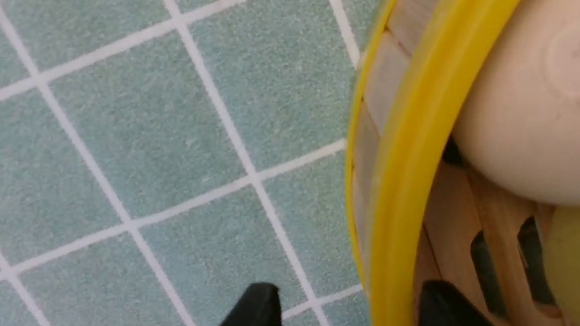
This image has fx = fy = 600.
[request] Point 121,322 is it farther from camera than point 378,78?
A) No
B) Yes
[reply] B)
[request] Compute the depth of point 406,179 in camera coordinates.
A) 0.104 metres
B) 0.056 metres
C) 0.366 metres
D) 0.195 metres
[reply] A)
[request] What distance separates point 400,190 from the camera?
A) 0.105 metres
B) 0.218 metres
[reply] A)
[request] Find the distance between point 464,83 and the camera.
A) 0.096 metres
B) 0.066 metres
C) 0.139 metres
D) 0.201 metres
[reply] A)
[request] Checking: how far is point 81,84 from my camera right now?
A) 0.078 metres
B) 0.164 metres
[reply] B)
